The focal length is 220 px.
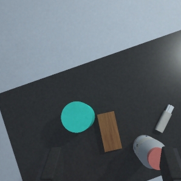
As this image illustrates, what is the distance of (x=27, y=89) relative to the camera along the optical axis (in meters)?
0.47

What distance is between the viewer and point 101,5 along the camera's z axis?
0.47 meters

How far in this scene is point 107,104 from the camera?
17.73 inches

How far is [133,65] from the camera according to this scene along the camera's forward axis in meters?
0.46

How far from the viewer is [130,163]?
43.4cm

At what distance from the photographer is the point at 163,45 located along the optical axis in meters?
0.45

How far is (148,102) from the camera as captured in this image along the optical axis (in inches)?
17.48

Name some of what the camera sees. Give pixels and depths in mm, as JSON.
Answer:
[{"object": "block", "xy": [109, 131], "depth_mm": 427}, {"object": "bottle", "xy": [148, 151], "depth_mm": 326}, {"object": "plug", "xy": [164, 119], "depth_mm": 424}, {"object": "cylinder", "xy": [77, 116], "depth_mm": 376}]

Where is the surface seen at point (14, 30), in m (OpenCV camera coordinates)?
(-0.156, -0.124, 0.483)

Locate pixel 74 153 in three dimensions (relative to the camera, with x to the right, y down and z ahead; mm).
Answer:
(-30, 125, 445)

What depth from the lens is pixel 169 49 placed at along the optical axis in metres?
0.45
